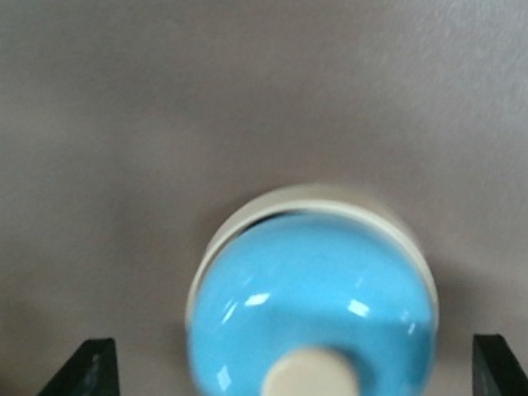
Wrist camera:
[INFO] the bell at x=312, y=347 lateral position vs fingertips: 0.006 m right.
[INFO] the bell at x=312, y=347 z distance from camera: 0.120 m.
